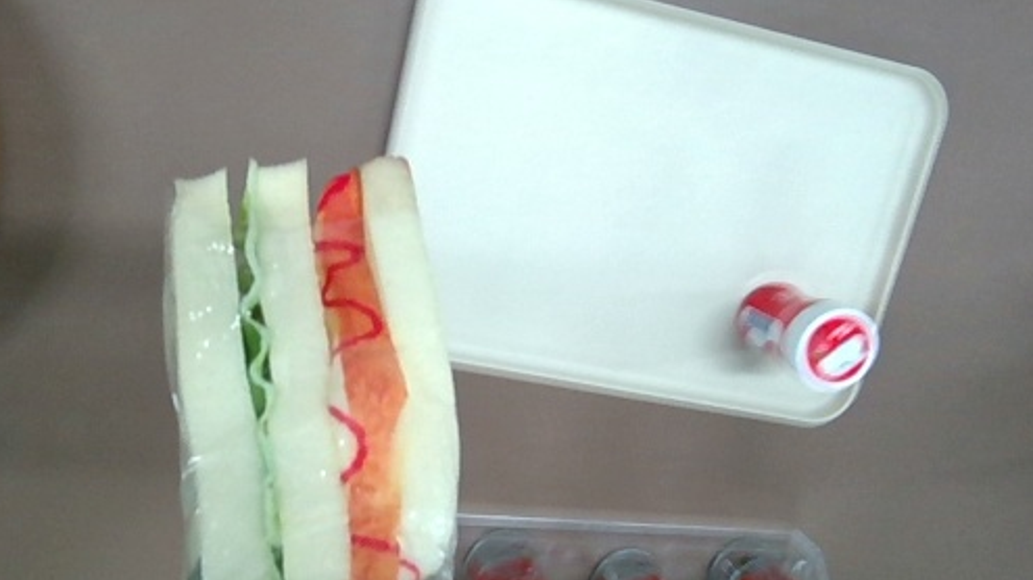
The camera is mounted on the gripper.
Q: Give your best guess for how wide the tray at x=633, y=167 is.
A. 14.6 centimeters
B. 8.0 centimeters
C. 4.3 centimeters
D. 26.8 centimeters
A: D
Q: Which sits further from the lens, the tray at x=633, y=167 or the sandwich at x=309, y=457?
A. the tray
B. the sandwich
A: A
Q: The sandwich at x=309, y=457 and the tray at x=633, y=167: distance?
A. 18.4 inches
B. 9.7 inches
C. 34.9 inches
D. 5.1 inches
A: A
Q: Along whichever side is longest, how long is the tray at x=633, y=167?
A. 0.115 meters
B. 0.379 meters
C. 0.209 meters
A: B
